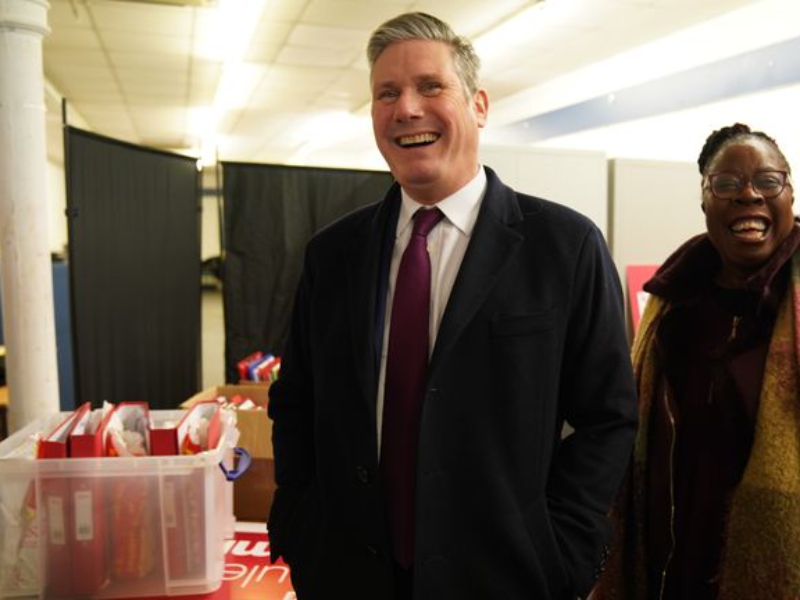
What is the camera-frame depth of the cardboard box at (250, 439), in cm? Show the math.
Opposite edges: (229, 384), (238, 521)
Actual size parallel to the image plane ≈ 38.5 cm
Apparent size = √((238 - 229)² + (521 - 384)²) = 137 px
Focal length ≈ 690 px
Depth = focal length × actual size / apparent size = 690 × 38.5 / 137 = 193.9 cm
